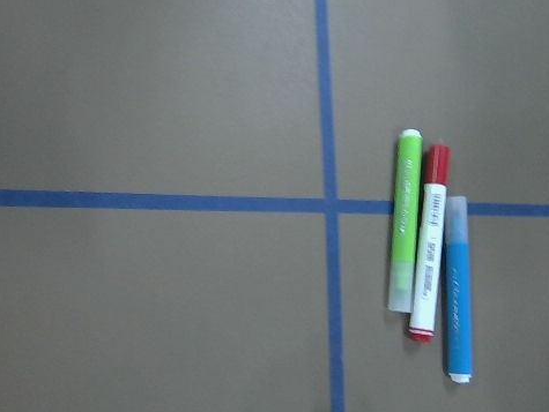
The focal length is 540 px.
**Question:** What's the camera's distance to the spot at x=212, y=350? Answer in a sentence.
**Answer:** The range from the camera to the spot at x=212, y=350 is 33.4 centimeters.

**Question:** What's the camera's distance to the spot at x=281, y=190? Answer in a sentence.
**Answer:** The range from the camera to the spot at x=281, y=190 is 36.5 centimeters.

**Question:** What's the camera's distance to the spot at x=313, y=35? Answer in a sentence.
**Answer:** The range from the camera to the spot at x=313, y=35 is 39.3 centimeters.

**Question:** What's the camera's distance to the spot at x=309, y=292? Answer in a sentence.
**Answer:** The range from the camera to the spot at x=309, y=292 is 36.0 centimeters.

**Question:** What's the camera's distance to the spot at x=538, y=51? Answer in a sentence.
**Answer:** The range from the camera to the spot at x=538, y=51 is 45.8 centimeters.

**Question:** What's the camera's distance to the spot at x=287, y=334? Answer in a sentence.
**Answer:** The range from the camera to the spot at x=287, y=334 is 35.1 centimeters.

